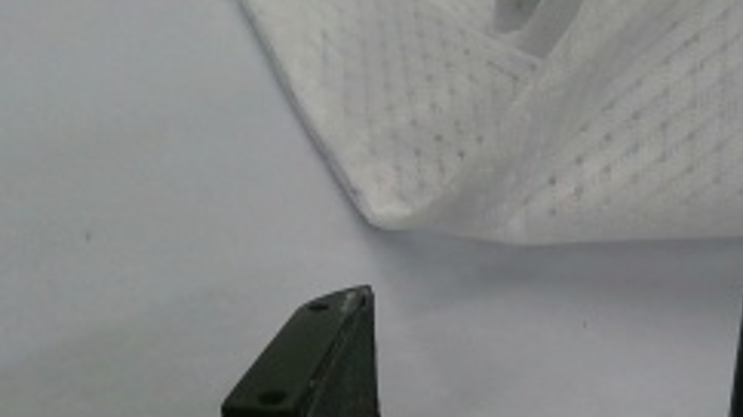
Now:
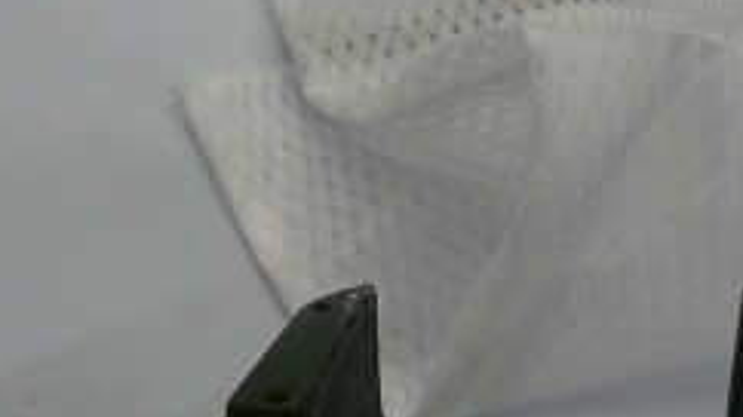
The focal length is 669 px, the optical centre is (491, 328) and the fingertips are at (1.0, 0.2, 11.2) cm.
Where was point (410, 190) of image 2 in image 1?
[464, 69]
